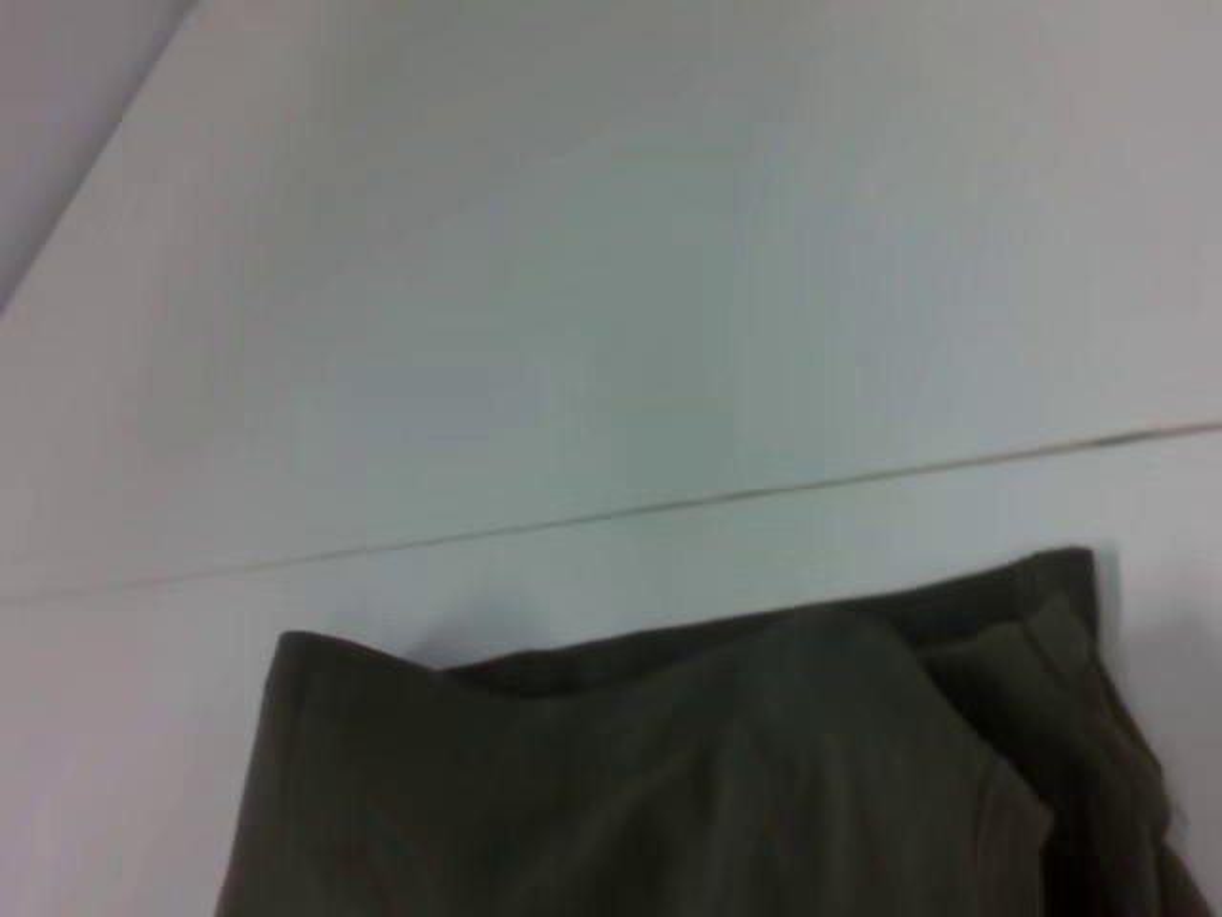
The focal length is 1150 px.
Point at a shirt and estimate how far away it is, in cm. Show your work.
Location: (671, 782)
Edges: (256, 732), (1138, 732)
Apparent size = 1138 - 256 = 882 px
Physical size: about 22.4 cm
Distance from the camera = focal length * physical size / apparent size = 1150 * 22.4 / 882 = 29.2 cm
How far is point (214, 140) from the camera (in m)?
0.77
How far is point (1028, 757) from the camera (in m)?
0.24
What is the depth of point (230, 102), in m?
0.80
